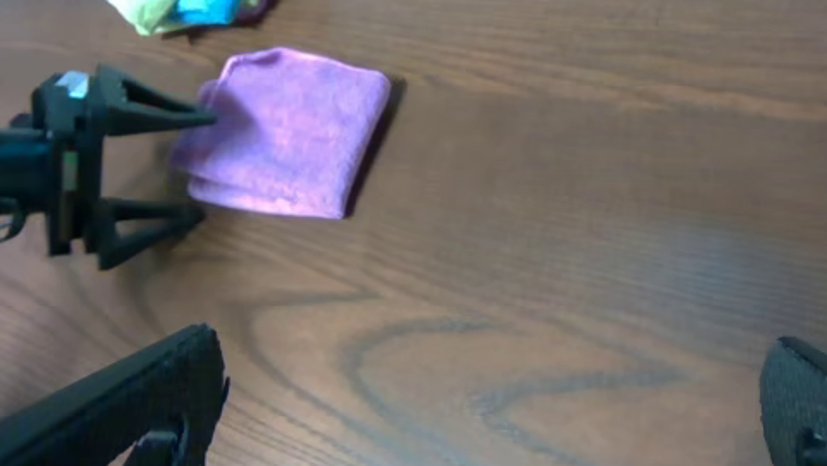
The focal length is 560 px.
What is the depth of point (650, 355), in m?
0.31
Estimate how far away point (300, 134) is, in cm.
42.8
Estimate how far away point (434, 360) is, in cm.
34.0
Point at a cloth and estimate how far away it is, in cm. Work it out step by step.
Position in the image: (296, 104)
Endpoints: (256, 210), (300, 53)
Apparent span = sqrt((300 - 256)^2 + (210 - 53)^2) = 163 px
True span: about 13.2 cm
Depth = focal length * true span / apparent span = 560 * 13.2 / 163 = 45.3 cm
